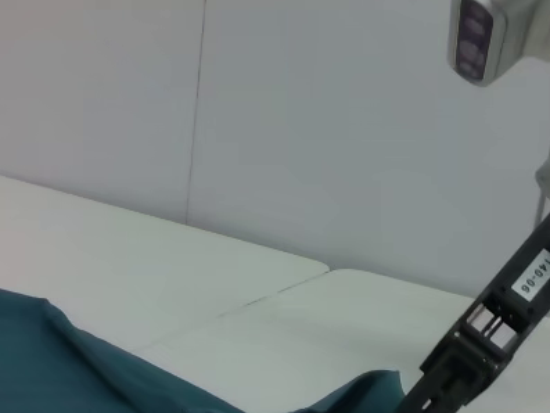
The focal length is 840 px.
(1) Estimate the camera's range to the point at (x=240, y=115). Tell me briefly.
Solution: About 919 mm from the camera.
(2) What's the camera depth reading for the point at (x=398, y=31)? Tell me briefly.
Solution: 828 mm or so.
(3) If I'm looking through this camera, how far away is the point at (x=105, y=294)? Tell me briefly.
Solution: About 684 mm from the camera.
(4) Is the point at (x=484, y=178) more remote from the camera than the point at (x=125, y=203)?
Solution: no
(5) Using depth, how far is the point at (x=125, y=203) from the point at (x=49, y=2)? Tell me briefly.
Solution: Around 252 mm.
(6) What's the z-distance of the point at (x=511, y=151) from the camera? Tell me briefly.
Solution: Roughly 794 mm from the viewpoint.
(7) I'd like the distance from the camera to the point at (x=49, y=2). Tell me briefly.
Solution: Maybe 1012 mm.
